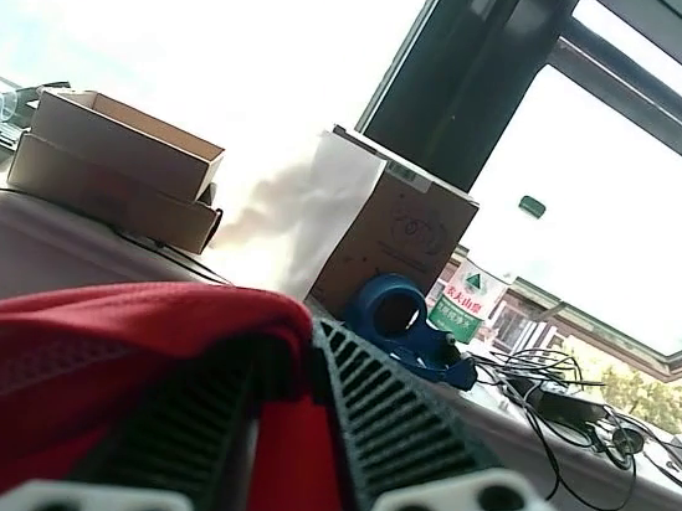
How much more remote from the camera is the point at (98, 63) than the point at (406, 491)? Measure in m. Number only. 0.825
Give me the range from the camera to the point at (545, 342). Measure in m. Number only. 1.138
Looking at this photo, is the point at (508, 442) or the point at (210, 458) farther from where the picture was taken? point at (508, 442)
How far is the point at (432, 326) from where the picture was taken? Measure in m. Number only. 0.780
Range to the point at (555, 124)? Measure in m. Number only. 1.045
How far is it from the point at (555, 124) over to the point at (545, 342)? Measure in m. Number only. 0.422
